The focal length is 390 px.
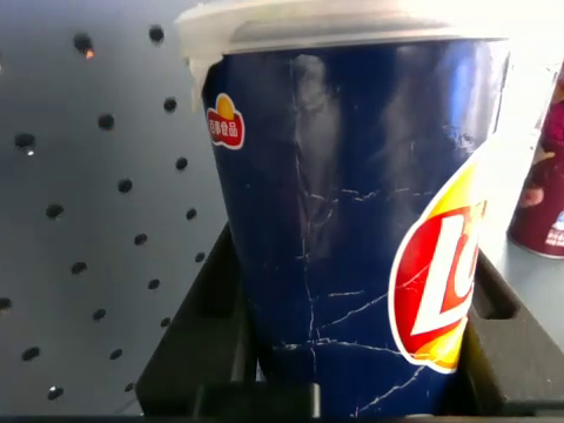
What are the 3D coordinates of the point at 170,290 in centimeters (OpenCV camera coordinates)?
(-6.2, 4.5, 21.7)

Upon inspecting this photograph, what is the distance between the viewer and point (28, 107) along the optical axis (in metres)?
0.14

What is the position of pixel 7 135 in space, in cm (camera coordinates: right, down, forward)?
(-9.4, -2.6, 13.7)

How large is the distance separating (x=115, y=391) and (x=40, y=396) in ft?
0.12

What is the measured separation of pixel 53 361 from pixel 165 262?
2.66 inches

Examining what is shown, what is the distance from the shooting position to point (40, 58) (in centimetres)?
13.3

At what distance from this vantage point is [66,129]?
0.15 metres

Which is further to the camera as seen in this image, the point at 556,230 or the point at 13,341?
the point at 556,230

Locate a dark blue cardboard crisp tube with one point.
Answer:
(335, 212)

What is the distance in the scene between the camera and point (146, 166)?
0.572 ft

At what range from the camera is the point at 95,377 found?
203mm

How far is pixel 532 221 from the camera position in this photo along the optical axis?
1.084ft

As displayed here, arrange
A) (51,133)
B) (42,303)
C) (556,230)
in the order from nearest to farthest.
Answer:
(51,133), (42,303), (556,230)

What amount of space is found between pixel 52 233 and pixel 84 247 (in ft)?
0.05

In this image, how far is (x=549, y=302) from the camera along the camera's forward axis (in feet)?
0.97

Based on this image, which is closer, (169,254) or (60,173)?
(60,173)

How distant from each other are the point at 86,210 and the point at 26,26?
2.79 inches

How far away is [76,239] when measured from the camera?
0.17 metres
